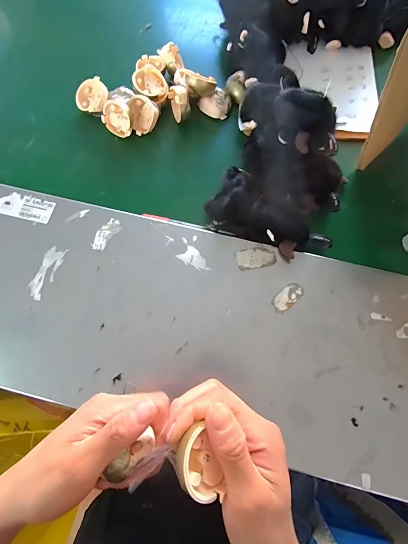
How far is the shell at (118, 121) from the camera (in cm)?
45.2
